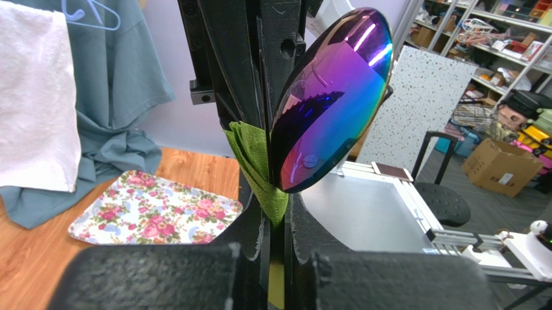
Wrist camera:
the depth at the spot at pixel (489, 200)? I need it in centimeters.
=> 258.7 centimeters
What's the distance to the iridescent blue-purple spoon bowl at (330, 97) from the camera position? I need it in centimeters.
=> 8.1 centimeters
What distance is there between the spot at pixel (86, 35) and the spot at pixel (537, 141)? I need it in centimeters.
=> 407.9 centimeters
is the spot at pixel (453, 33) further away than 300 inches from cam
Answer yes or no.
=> No
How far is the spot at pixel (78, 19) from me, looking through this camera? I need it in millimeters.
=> 483 millimeters
